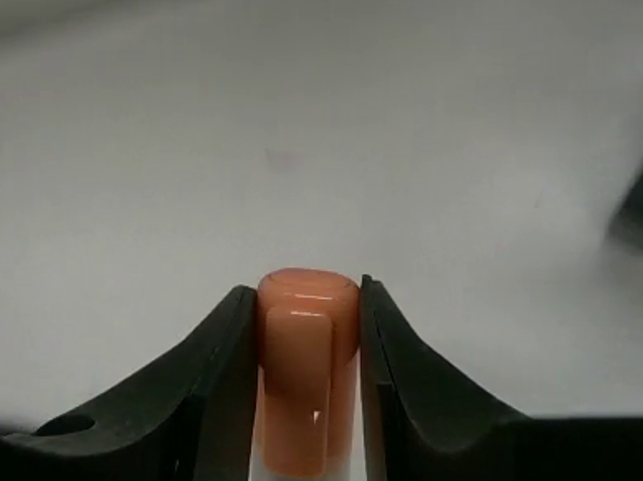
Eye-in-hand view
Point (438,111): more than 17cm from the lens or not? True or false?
true
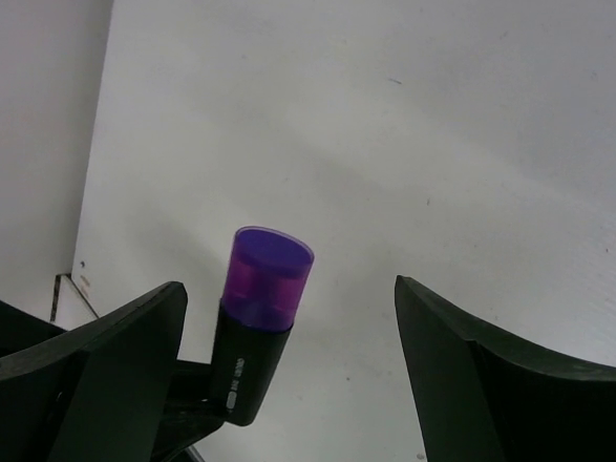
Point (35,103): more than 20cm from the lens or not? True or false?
true
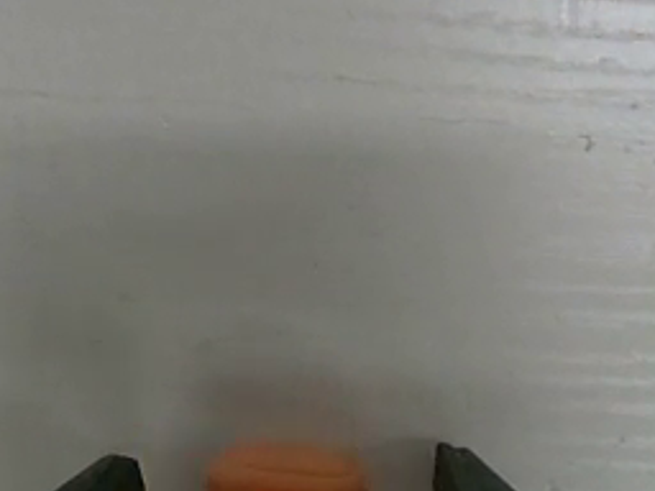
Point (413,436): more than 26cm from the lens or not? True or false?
false
